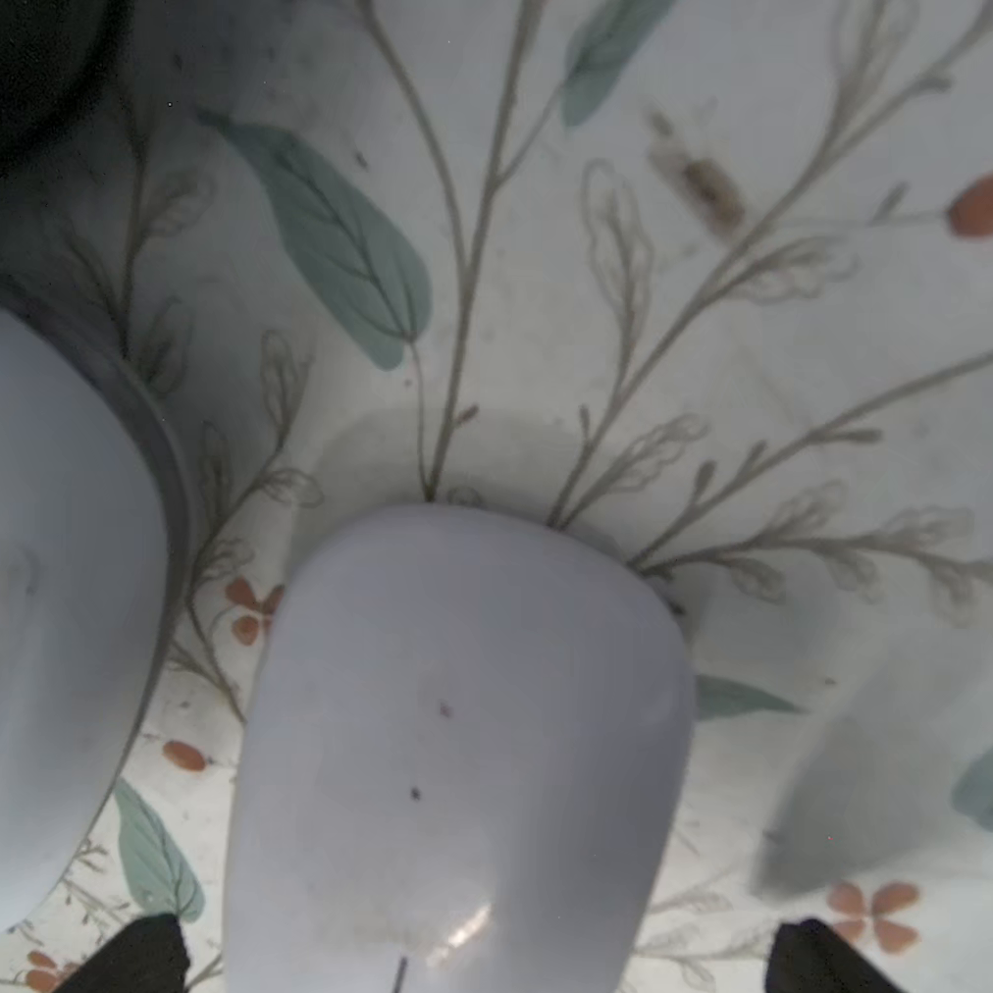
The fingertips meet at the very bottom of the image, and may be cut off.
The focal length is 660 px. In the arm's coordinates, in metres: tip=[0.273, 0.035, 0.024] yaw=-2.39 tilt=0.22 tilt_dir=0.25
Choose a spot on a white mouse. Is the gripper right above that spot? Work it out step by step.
White mouse: at (455, 815)
Where the gripper would land: (486, 954)
Error right in the picture: about -0.004 m
Error up in the picture: about 0.025 m
Picture right, in the arm's axes = (cos(yaw), sin(yaw)) = (cos(-2.39), sin(-2.39)) = (-0.731, -0.683)
Picture up, in the arm's axes = (-sin(yaw), cos(yaw)) = (0.683, -0.731)
Move = error right * picture right + error up * picture up = -0.004 * (-0.731, -0.683) + 0.025 * (0.683, -0.731) = (0.020, -0.016) m
Goal = tip + move = (0.273, 0.035) + (0.020, -0.016) = (0.293, 0.019) m
Distance to move = sqrt(0.020^2 + (-0.016)^2) = 0.026 m
Lined up (within 0.02 m)? 0.026 >= 0.02, so no
